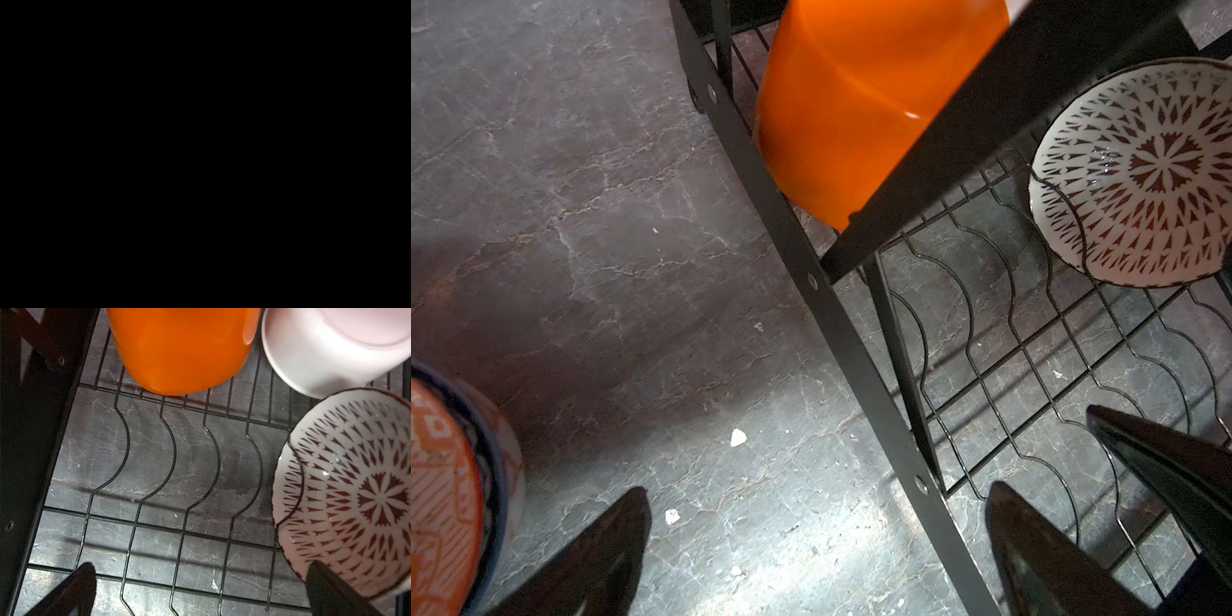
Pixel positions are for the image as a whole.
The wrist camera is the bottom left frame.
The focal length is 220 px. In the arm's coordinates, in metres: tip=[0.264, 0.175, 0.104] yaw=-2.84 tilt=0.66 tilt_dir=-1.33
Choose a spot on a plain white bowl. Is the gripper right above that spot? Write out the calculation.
Plain white bowl: pixel (346, 322)
Going straight down, the gripper lands at: (190, 538)
Error right in the image ≈ 0.096 m
Error up in the image ≈ 0.134 m
Image right, in the arm's axes = (cos(yaw), sin(yaw)) = (cos(-2.84), sin(-2.84)) = (-0.955, -0.297)
Image up, in the arm's axes = (-sin(yaw), cos(yaw)) = (0.297, -0.955)
Move = error right · image right + error up · image up = 0.096 · (-0.955, -0.297) + 0.134 · (0.297, -0.955) = (-0.052, -0.156) m
Target = tip + move = (0.264, 0.175) + (-0.052, -0.156) = (0.212, 0.019) m
Length of the move = √((-0.052)² + (-0.156)²) = 0.164 m
Lined up (within 0.02 m)? 0.164 ≥ 0.02, so no
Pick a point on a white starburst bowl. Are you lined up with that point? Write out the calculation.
White starburst bowl: pixel (364, 498)
Going straight down, the gripper lands at: (190, 538)
Error right in the image ≈ 0.122 m
Error up in the image ≈ 0.030 m
Image right, in the arm's axes = (cos(yaw), sin(yaw)) = (cos(-2.84), sin(-2.84)) = (-0.955, -0.297)
Image up, in the arm's axes = (-sin(yaw), cos(yaw)) = (0.297, -0.955)
Move = error right · image right + error up · image up = 0.122 · (-0.955, -0.297) + 0.030 · (0.297, -0.955) = (-0.108, -0.065) m
Target = tip + move = (0.264, 0.175) + (-0.108, -0.065) = (0.156, 0.110) m
Length of the move = √((-0.108)² + (-0.065)²) = 0.126 m
Lined up (within 0.02 m)? 0.126 ≥ 0.02, so no
